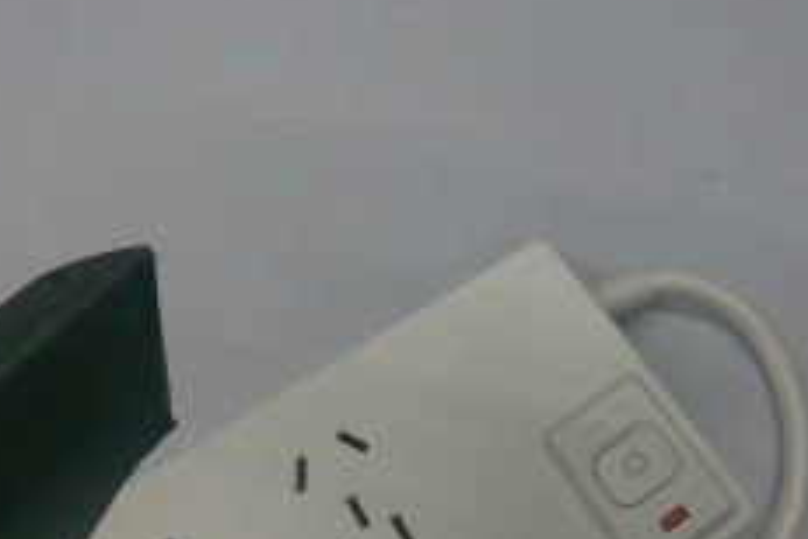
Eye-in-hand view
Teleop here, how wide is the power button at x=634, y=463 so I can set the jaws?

1.3 cm.

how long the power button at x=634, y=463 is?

1.8 cm.

